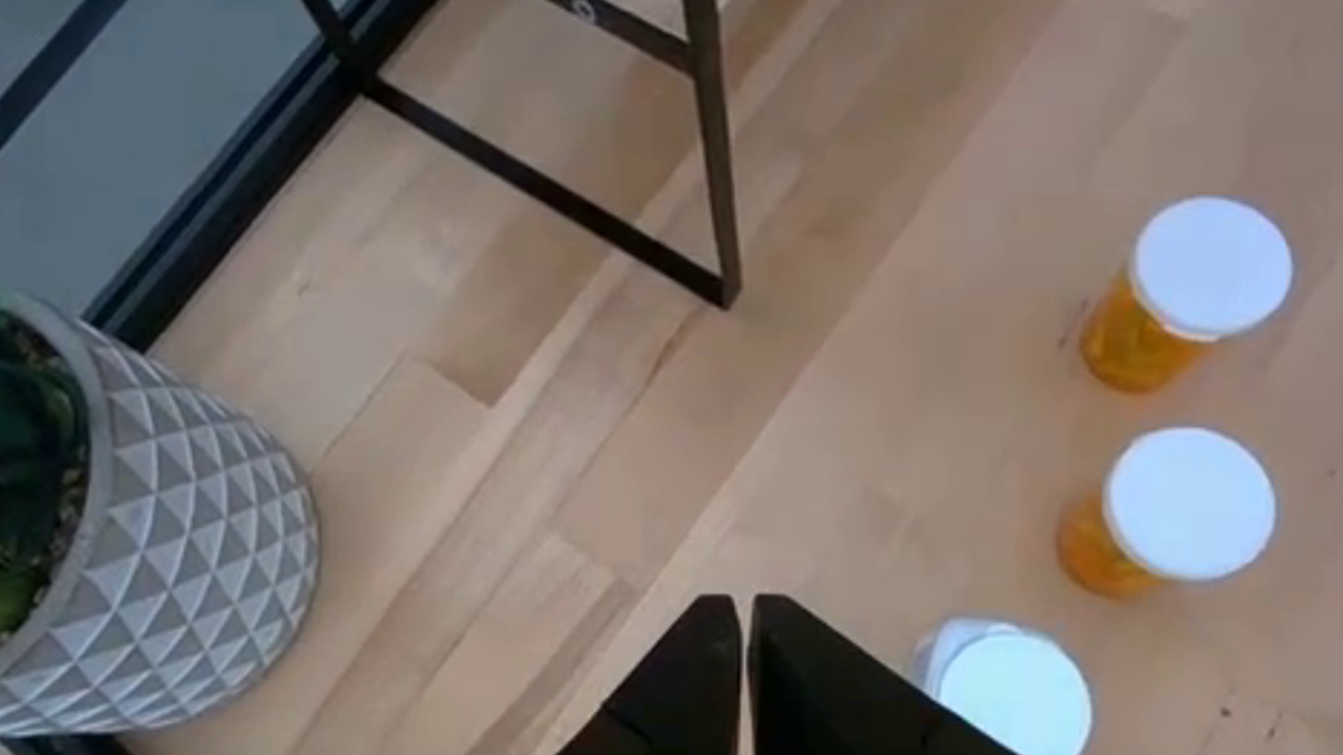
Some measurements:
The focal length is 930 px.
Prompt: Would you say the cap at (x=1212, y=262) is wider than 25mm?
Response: yes

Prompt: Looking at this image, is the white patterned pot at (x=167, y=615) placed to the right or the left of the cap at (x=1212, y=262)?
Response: left

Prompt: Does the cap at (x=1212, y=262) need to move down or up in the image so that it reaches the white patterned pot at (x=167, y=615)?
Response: down

